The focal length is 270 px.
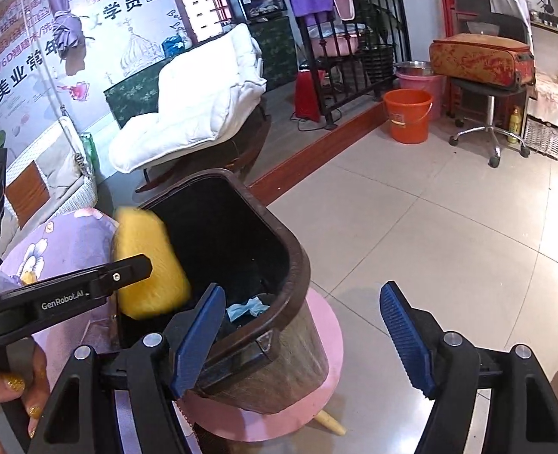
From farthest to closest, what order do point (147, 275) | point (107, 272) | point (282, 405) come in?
point (282, 405) > point (147, 275) > point (107, 272)

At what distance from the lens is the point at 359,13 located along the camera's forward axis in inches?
46.27

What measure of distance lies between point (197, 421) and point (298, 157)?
3.925ft

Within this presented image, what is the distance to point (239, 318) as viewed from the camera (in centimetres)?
53.3

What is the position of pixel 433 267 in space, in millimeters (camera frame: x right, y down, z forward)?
(520, 141, 783)

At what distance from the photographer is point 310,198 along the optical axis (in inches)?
48.53

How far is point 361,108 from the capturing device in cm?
148.4

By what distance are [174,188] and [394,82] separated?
1788 mm

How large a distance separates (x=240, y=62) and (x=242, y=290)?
149.7 centimetres

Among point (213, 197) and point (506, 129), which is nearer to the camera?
point (213, 197)

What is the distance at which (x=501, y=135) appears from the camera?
3.688ft

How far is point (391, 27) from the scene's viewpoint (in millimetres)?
1320

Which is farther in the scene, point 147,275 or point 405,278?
point 405,278

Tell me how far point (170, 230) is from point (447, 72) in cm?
136.2

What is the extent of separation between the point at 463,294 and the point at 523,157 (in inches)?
39.46

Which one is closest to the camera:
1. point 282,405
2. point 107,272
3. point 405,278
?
point 107,272

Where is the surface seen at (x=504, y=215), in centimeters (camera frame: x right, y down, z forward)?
(91.5, -4.2, 79.5)

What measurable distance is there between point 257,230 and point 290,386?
0.705 ft

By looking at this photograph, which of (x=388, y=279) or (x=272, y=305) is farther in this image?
(x=388, y=279)

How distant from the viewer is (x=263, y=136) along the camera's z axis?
5.070 ft

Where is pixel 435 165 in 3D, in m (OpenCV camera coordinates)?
(0.777, -0.306, 1.132)

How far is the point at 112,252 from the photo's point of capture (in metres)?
0.313

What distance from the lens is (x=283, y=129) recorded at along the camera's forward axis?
1571mm
